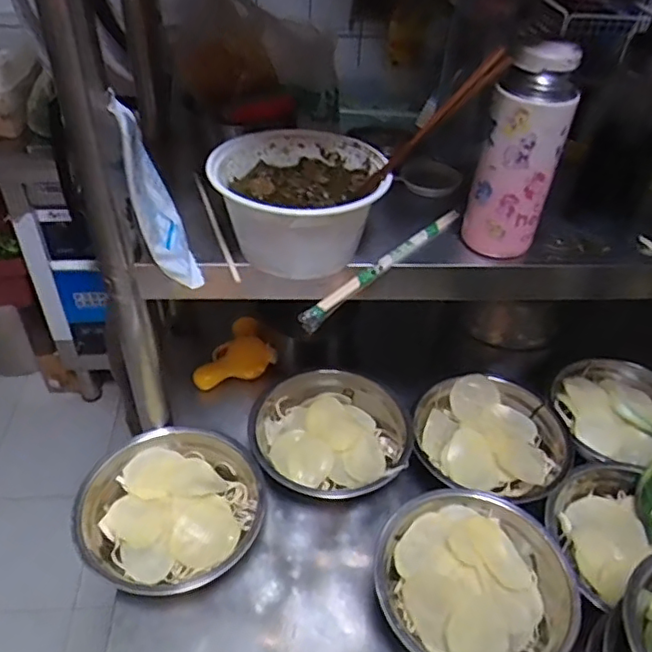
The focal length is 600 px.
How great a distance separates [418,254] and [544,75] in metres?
0.187

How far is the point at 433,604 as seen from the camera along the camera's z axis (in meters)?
0.580

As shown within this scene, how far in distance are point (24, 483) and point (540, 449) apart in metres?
1.380

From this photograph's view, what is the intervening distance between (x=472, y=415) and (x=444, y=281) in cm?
24.1

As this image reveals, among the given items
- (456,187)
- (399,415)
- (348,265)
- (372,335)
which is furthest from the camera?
(372,335)

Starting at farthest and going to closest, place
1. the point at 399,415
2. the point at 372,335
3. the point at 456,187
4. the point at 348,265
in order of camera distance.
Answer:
the point at 372,335 → the point at 399,415 → the point at 456,187 → the point at 348,265

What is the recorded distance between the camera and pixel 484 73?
0.474 meters

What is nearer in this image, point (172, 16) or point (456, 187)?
point (456, 187)

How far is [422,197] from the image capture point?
0.674 metres

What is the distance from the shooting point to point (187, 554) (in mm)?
614

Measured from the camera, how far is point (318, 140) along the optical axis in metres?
0.600

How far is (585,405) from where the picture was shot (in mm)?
755

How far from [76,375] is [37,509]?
383mm

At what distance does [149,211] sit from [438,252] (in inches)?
10.72

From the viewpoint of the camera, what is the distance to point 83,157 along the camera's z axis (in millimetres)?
486

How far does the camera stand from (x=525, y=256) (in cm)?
58.1

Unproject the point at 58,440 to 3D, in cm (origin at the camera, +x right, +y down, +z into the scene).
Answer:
(-75.1, 32.1, 168.6)

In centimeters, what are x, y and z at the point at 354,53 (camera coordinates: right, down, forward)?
(7.7, -74.1, 163.3)

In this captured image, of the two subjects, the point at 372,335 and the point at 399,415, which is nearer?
the point at 399,415

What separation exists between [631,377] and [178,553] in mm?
622

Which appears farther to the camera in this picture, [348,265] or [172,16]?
[172,16]

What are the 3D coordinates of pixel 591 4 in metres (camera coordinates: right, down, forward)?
(0.334, -0.405, 0.757)

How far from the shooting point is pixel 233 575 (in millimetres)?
634
